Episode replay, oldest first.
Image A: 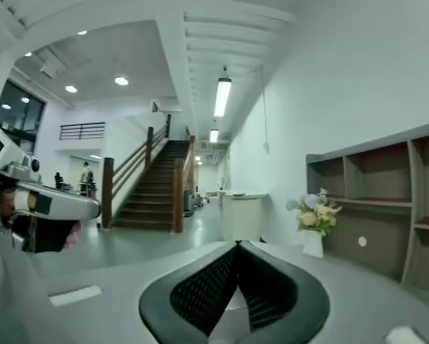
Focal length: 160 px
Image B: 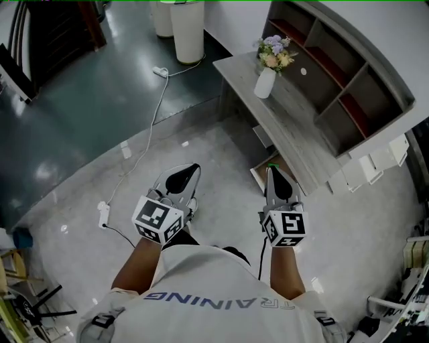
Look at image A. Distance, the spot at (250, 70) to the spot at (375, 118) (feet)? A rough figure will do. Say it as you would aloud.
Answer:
seven feet
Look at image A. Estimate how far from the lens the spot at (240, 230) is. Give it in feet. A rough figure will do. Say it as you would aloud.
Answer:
five feet
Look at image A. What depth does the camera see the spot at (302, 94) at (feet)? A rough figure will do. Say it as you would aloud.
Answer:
three feet
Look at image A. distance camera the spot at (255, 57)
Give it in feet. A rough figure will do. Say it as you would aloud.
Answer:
six feet
